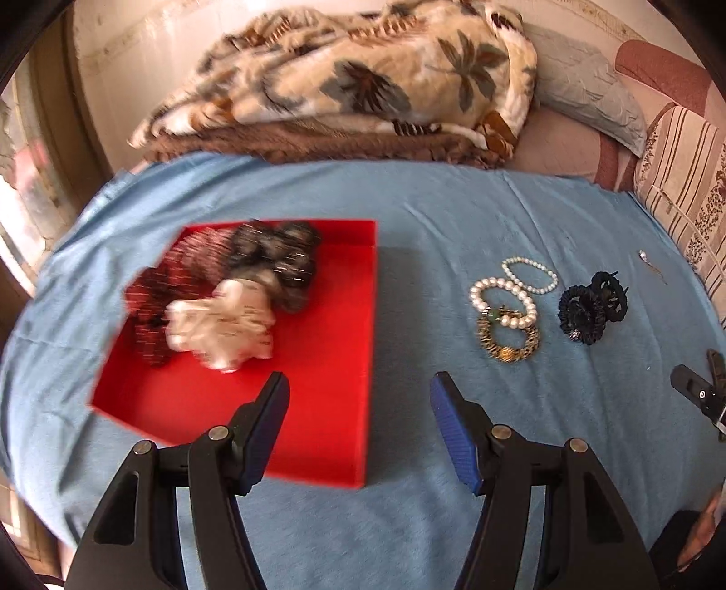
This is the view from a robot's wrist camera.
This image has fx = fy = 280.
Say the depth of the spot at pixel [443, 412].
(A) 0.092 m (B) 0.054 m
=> A
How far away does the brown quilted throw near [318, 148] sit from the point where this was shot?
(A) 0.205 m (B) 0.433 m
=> B
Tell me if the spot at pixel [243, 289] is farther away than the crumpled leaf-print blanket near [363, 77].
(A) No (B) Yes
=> A
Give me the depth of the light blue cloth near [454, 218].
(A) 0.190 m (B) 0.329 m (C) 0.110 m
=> B
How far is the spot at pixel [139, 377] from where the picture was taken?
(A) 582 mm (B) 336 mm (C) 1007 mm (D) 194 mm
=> D
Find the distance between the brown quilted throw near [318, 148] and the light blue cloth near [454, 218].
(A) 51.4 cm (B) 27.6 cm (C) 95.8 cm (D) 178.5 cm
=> B
